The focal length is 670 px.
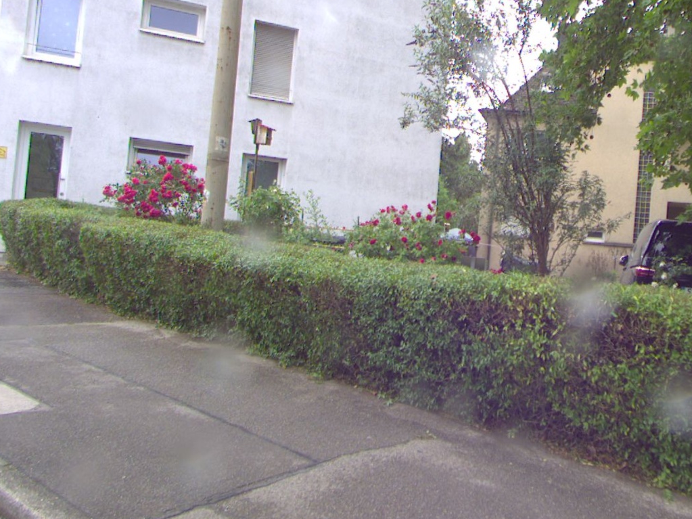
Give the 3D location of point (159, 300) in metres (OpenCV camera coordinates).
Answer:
(-1.99, 0.42, 7.83)

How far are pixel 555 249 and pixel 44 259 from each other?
23.3 feet

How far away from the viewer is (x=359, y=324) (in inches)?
215

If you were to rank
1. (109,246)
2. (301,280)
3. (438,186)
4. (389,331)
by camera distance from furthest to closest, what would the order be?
1. (438,186)
2. (109,246)
3. (301,280)
4. (389,331)

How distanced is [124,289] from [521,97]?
5134 mm

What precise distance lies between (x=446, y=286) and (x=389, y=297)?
1.75 feet

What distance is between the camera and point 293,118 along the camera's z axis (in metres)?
14.6

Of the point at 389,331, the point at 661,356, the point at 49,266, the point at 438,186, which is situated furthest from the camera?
the point at 438,186

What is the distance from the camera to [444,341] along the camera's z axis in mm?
4865

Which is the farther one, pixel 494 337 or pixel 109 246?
pixel 109 246

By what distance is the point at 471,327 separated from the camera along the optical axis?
4.90 meters

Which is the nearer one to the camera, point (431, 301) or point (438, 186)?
point (431, 301)

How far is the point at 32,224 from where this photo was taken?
10137 mm

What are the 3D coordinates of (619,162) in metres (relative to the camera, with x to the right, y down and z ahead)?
(10.76, -3.68, 24.86)

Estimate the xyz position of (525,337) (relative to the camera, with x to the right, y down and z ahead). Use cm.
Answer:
(127, 54, 459)

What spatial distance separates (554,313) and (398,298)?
139 centimetres

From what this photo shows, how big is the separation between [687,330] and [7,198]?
42.2ft

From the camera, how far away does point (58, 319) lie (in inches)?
313

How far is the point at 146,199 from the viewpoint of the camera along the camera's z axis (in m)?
10.3

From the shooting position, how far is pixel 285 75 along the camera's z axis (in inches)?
581

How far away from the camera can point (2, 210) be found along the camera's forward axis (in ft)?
38.0

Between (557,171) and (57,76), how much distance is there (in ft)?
34.8

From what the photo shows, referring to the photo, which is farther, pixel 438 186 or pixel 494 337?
pixel 438 186
